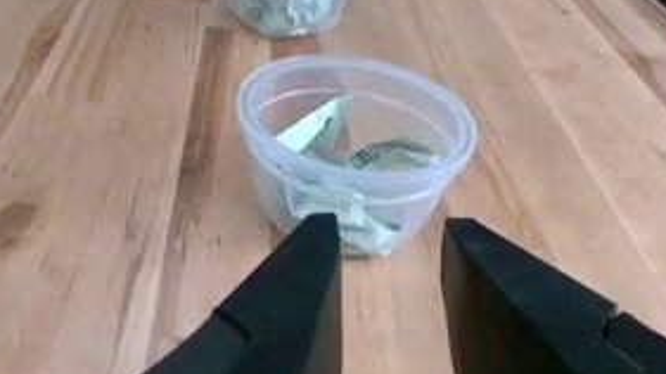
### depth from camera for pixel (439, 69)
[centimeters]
approx. 51.8 centimeters

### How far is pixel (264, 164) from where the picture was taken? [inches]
approx. 12.4 inches

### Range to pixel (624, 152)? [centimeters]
approx. 46.0 centimeters

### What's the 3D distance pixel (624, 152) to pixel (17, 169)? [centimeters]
approx. 33.7 centimeters

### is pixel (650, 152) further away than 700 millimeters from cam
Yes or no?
no

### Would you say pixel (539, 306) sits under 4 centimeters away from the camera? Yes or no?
no

